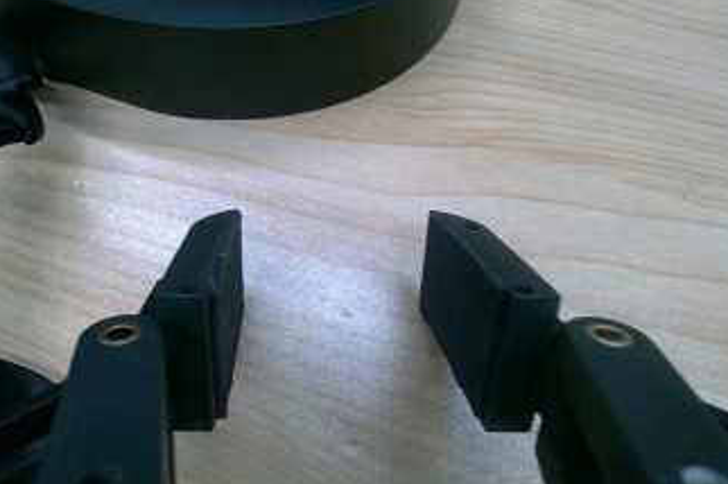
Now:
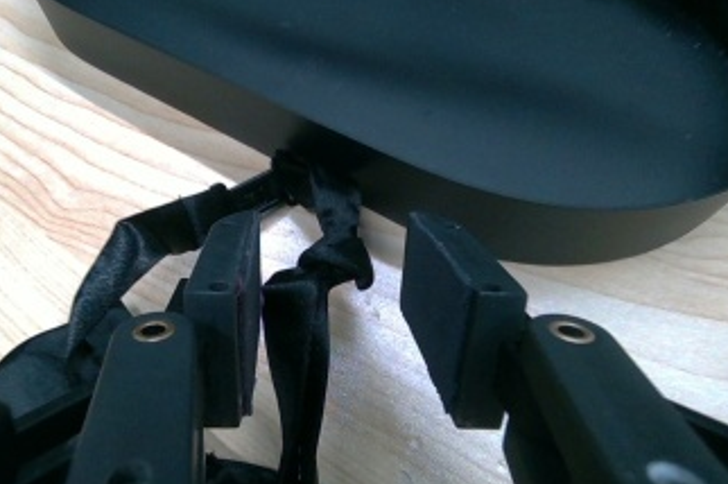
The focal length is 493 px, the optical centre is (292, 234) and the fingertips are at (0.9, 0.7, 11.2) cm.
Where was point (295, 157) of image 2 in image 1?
out of view
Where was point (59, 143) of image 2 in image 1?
out of view
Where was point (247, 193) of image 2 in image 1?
out of view
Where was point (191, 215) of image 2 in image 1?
out of view
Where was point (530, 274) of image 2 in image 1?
[245, 128]
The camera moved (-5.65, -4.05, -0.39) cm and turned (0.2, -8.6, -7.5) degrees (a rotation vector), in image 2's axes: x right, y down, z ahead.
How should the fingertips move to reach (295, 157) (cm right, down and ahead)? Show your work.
Match in image 1: out of view, so can't triangulate
Depth by eye: about 15.1 cm
Right of the camera = (x - centre x) * depth / focal length = (295 - 292) * 15.1 / 493 = 0.1 cm
Down from the camera = (y - centre y) * depth / focal length = (157 - 234) * 15.1 / 493 = -2.4 cm
From the fingertips = (right, down, depth) - fingertips = (0.1, -2.4, 15.1) - (0.9, 0.7, 11.2) = (-0.8, -3.1, 3.9) cm
Is that point where the fingertips would close? no
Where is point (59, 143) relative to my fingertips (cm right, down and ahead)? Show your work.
Match in image 1: out of view, so can't triangulate
Depth by eye: about 17.9 cm
Right of the camera = (x - centre x) * depth / focal length = (59 - 292) * 17.9 / 493 = -8.5 cm
Down from the camera = (y - centre y) * depth / focal length = (143 - 234) * 17.9 / 493 = -3.3 cm
From the fingertips = (right, down, depth) - fingertips = (-8.5, -3.3, 17.9) - (0.9, 0.7, 11.2) = (-9.4, -4.0, 6.7) cm
Is that point where the fingertips would close? no
